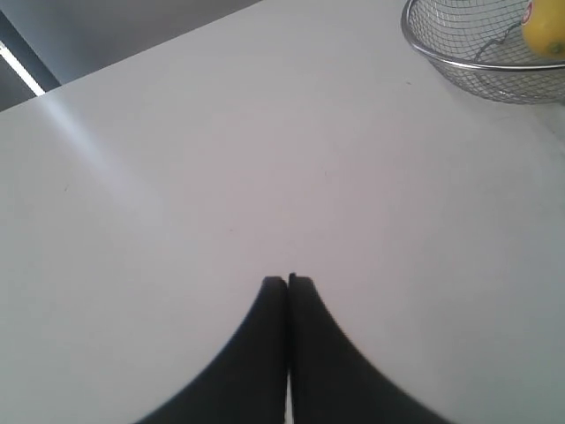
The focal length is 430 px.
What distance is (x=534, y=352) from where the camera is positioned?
0.660ft

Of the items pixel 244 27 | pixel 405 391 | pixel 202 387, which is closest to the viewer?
pixel 202 387

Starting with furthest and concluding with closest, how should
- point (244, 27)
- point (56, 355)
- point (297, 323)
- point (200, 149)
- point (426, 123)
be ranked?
point (244, 27), point (200, 149), point (426, 123), point (56, 355), point (297, 323)

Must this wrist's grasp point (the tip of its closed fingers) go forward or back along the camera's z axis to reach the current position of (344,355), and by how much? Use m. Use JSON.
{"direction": "back", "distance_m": 0.041}

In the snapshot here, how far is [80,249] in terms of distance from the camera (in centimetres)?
37.4

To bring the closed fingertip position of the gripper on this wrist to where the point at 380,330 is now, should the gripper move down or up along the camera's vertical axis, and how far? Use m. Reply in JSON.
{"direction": "down", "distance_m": 0.042}

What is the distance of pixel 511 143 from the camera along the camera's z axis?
0.302m

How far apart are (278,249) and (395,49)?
0.261m

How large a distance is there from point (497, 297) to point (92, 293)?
27.4 centimetres

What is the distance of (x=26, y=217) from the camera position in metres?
0.442

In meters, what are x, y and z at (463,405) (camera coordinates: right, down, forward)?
(0.081, 0.095, 0.195)

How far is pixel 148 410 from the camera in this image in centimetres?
24.3

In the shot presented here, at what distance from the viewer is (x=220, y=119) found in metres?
0.459

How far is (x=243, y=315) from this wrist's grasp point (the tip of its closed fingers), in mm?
158

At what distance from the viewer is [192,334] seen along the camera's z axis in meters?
0.272

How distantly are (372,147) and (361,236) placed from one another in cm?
9.1

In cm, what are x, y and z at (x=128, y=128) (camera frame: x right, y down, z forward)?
(-18.0, -7.6, 51.5)

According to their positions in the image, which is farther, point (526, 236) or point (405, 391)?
point (526, 236)

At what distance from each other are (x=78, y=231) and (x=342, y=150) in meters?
0.247

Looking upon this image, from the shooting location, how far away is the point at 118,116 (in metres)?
0.547

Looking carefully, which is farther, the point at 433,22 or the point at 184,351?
the point at 433,22

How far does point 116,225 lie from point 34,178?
18.3 cm

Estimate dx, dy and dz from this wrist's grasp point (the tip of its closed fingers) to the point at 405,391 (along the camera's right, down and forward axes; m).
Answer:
(0.057, 0.062, 0.088)

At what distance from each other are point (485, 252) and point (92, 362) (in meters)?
0.251

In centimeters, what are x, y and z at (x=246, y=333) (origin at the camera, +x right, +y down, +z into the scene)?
(-0.7, 2.8, 8.7)

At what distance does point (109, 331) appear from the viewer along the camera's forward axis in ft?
0.969
